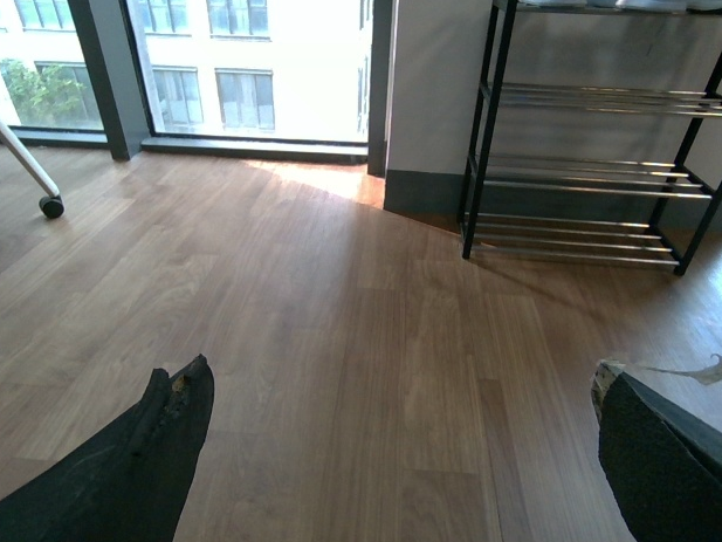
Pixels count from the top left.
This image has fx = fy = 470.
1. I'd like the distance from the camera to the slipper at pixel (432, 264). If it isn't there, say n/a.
n/a
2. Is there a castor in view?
Yes.
